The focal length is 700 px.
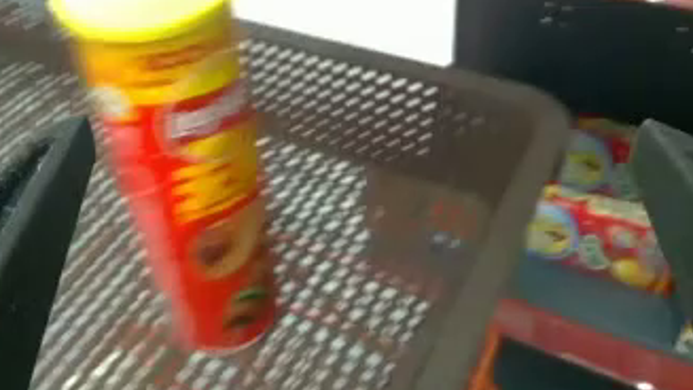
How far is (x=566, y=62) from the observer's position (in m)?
0.765

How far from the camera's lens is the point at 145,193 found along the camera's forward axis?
30.4 cm

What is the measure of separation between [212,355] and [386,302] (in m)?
0.104

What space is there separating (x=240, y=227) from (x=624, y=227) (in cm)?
49.2

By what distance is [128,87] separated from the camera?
0.260 meters

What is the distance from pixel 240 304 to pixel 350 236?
0.098 metres

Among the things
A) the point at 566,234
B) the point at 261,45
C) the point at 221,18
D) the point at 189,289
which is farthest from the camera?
the point at 566,234

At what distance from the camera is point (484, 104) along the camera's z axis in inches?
16.93

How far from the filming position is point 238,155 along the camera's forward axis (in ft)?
0.980

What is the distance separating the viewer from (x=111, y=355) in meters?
0.384

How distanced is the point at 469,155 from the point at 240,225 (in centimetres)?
17.8

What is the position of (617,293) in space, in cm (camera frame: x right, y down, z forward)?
(28.4, 10.2, 74.8)

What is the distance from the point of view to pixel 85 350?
38.5cm

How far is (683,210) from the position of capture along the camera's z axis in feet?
0.368

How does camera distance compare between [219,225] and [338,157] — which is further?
[338,157]

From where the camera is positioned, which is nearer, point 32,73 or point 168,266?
point 168,266

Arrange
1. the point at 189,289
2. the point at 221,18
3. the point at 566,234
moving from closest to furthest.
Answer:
the point at 221,18, the point at 189,289, the point at 566,234

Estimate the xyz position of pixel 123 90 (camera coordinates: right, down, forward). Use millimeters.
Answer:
(-85, -40, 262)

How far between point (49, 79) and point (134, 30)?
1.095 feet

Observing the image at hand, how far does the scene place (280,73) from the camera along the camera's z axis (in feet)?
1.571

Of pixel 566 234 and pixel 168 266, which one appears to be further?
pixel 566 234

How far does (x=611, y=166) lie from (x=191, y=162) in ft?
1.830

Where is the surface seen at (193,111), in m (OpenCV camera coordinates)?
(-0.060, -0.033, 0.271)
